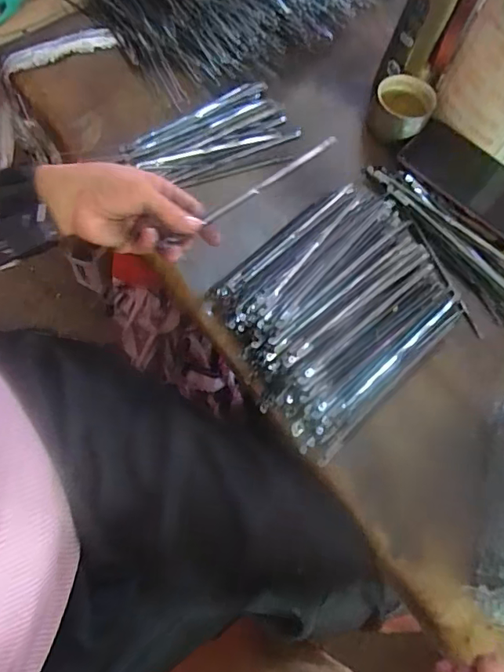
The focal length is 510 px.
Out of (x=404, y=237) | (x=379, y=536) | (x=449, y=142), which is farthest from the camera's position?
(x=449, y=142)

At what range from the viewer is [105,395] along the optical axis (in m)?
0.437

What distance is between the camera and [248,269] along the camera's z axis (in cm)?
49.2

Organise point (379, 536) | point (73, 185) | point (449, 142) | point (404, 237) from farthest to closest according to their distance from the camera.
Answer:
point (449, 142) > point (404, 237) > point (379, 536) > point (73, 185)

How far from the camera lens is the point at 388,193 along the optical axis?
551 millimetres

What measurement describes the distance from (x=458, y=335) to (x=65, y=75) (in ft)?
1.706

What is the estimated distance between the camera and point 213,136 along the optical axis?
0.548 meters

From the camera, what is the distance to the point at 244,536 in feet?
1.375

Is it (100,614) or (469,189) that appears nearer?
(100,614)

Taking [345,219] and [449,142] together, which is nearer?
[345,219]

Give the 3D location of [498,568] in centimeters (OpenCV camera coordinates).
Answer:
(18.1, 17.2, 40.7)

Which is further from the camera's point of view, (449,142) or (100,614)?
(449,142)

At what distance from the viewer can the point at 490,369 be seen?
0.512 meters

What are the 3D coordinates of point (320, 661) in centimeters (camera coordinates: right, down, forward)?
(7.2, 35.2, 57.8)

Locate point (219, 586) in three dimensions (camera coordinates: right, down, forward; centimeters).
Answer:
(-2.8, 19.9, 41.4)

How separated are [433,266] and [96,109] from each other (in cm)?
41.1

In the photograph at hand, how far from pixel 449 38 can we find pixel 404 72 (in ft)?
0.181

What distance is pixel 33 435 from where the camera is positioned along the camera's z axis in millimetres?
403

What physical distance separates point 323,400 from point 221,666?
0.356 metres

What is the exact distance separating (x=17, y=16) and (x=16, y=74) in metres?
0.104

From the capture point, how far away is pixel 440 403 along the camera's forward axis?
491mm

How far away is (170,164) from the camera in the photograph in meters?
0.531

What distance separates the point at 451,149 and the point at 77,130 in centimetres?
41.7
